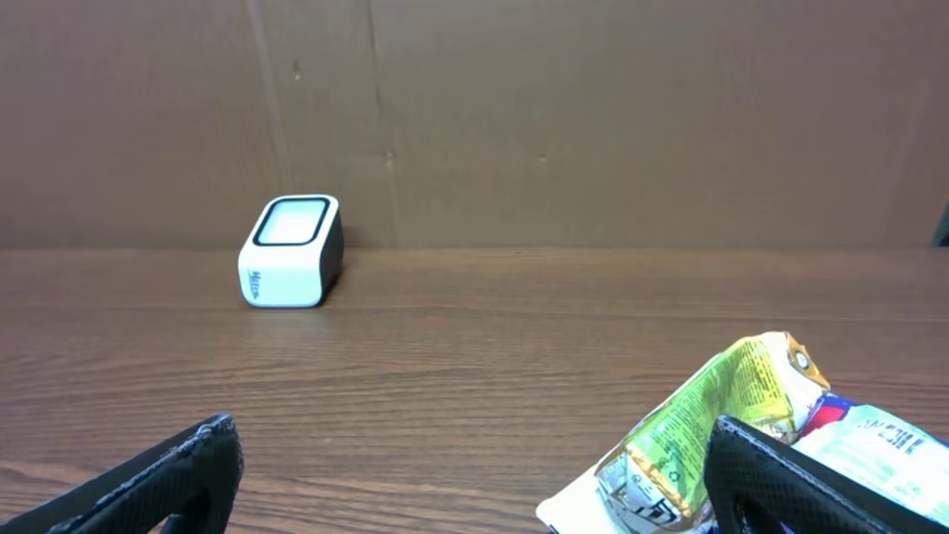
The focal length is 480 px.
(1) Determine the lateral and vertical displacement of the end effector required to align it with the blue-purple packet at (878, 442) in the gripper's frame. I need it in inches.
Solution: right by 7.4 in / down by 3.8 in
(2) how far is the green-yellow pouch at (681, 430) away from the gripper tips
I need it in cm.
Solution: about 15.9 cm
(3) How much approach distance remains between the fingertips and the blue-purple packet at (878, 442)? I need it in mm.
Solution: about 97 mm
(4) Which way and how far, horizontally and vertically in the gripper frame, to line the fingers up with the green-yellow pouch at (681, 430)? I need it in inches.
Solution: right by 3.7 in / down by 3.4 in
